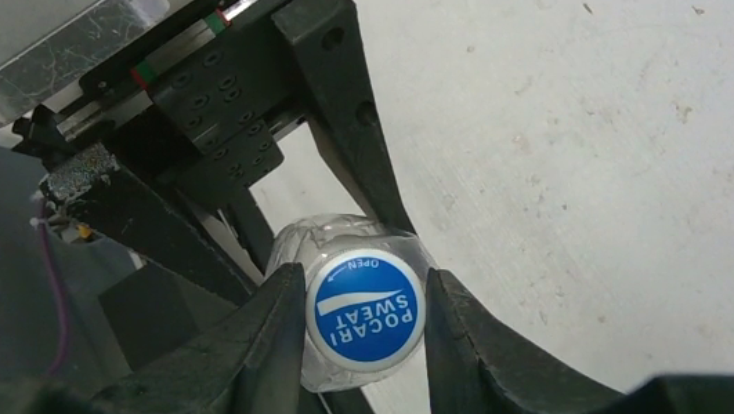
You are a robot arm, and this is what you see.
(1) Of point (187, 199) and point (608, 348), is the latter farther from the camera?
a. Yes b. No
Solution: a
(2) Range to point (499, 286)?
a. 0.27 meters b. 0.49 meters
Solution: b
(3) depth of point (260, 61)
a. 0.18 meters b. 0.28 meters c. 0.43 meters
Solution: a
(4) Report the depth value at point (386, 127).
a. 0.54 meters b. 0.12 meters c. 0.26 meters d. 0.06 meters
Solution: a
